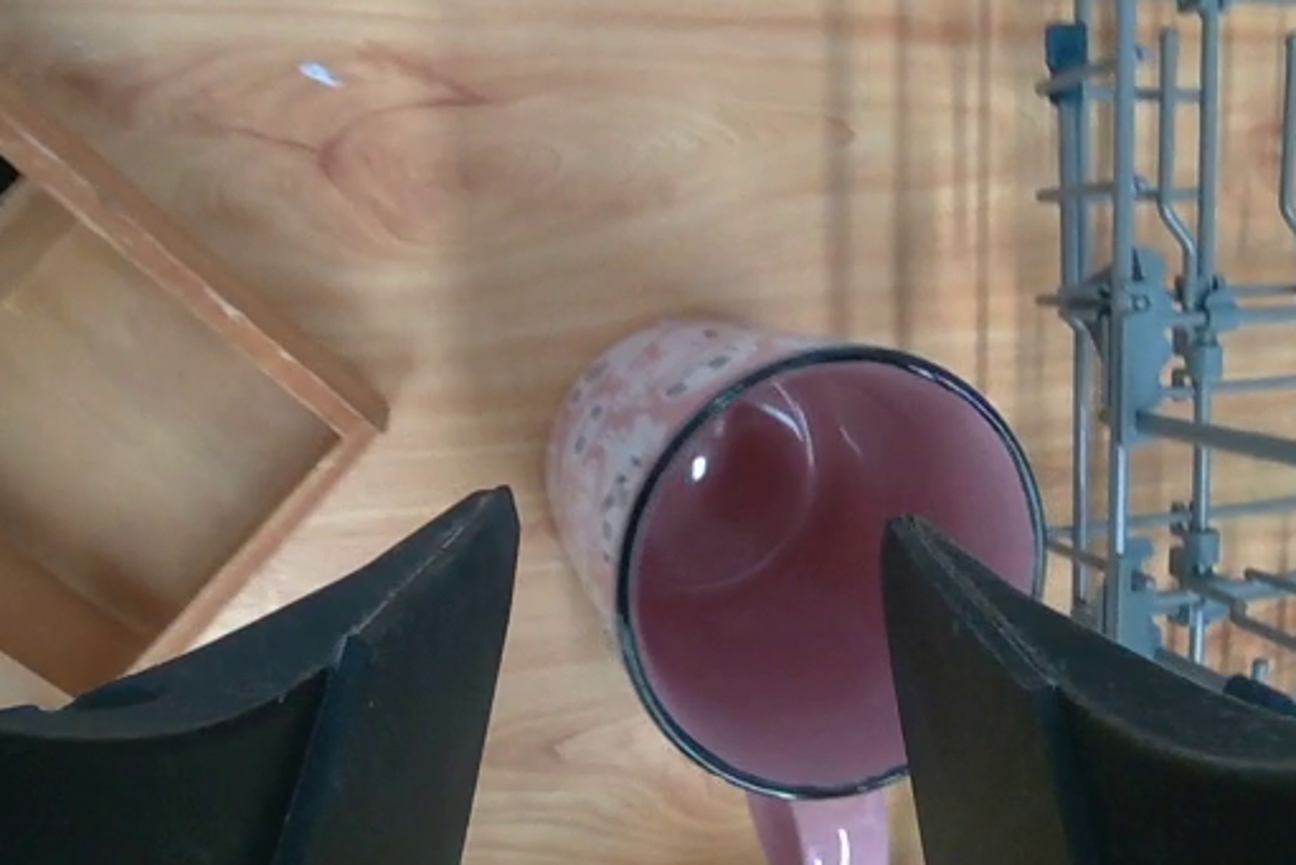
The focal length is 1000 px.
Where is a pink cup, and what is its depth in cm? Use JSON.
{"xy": [731, 465], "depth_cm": 29.6}
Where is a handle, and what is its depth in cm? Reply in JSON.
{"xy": [828, 848], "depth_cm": 20.0}
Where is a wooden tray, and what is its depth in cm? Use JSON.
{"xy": [107, 429], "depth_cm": 25.3}
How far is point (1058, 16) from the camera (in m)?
0.31
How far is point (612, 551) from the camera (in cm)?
17.9
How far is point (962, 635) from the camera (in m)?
0.10
